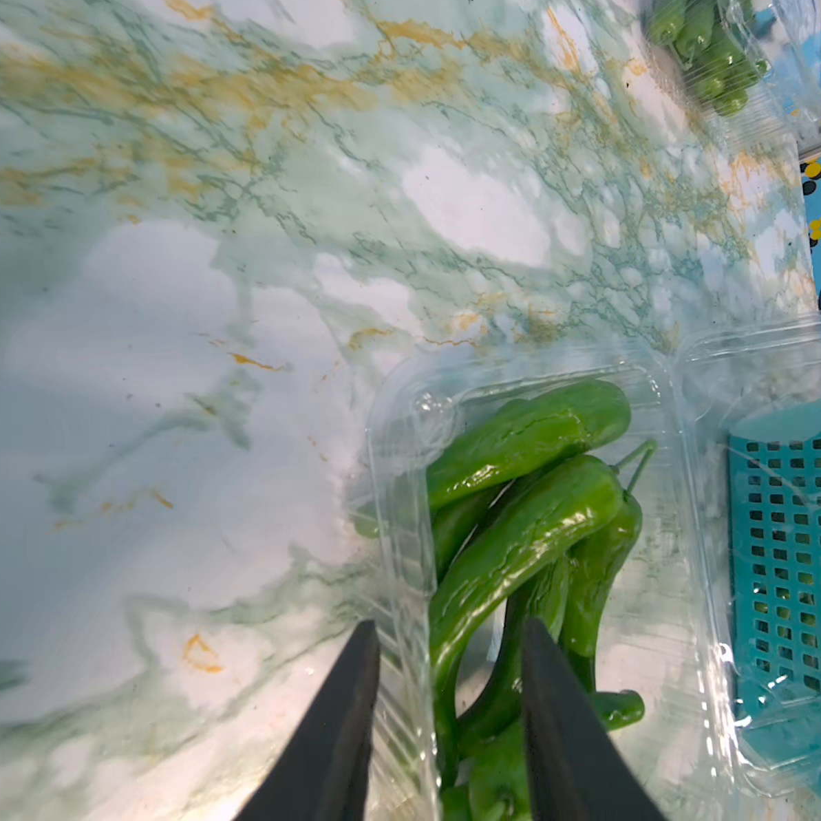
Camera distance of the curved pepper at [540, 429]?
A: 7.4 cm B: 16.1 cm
B
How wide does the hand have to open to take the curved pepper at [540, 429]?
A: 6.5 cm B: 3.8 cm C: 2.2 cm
C
